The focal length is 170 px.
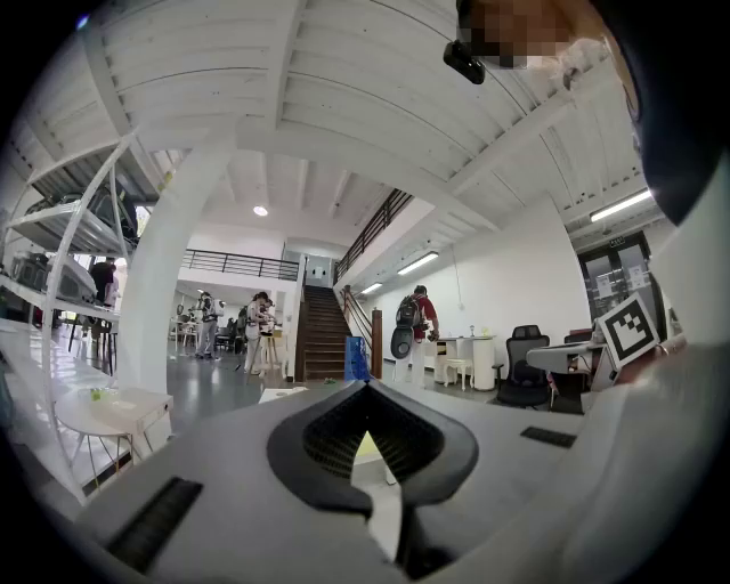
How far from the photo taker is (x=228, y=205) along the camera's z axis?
231.92 inches

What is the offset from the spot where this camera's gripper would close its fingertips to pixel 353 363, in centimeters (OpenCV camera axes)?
(-7.8, 31.6, 75.8)

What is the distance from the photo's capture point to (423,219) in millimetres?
2246

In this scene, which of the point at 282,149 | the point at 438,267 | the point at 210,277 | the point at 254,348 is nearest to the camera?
the point at 282,149

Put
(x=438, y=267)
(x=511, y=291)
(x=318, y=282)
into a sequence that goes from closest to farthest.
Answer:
1. (x=511, y=291)
2. (x=438, y=267)
3. (x=318, y=282)

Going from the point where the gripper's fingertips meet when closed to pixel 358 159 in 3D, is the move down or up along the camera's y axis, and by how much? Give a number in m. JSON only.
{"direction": "up", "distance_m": 1.347}

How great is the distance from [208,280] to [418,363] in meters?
7.603

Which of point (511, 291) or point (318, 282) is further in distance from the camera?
point (318, 282)

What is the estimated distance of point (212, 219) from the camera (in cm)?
557.2

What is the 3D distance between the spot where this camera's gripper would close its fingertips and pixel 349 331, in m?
4.357

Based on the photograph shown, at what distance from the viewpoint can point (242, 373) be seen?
250.2 centimetres

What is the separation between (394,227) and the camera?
2.930m

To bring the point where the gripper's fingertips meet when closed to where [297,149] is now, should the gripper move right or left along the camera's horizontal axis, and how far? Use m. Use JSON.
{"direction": "left", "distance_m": 0.639}

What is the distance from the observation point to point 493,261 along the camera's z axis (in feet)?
7.894

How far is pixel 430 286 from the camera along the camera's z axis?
12.181 ft

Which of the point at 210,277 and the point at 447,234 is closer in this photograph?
the point at 447,234

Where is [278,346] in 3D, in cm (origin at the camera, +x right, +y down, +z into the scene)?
(-145.2, 88.0, 261.8)

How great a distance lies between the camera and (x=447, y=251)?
131.45 inches

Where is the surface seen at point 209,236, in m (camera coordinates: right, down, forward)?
(-6.512, -2.354, 5.495)

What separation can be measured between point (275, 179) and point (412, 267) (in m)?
6.012

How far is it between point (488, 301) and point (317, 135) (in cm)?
314.0

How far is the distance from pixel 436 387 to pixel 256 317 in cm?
319.4

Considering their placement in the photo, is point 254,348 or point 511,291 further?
point 254,348

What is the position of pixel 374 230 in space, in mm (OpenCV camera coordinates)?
(207, -1561, 4159)

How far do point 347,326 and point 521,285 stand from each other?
3.873 m

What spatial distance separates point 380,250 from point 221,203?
7711mm

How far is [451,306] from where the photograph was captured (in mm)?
3136
